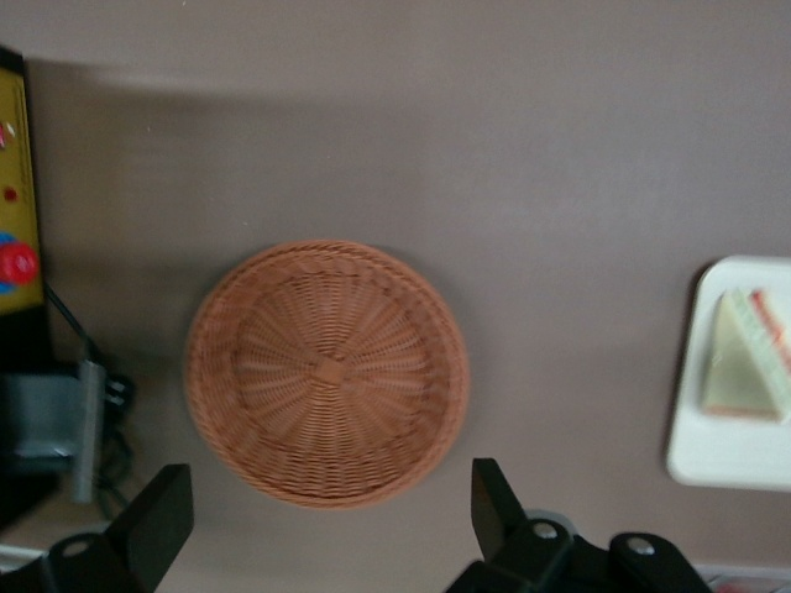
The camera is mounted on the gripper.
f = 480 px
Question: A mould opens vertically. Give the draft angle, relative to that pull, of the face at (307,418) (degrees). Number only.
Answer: 90

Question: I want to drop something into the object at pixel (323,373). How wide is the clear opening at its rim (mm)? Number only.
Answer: 276

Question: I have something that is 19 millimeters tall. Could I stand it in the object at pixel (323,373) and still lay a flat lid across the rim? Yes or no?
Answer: Yes.

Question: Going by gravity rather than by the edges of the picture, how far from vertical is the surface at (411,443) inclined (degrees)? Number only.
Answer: 41

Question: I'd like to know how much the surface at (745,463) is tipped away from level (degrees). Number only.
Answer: 1

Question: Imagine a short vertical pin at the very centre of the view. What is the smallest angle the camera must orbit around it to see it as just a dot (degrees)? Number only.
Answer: 10

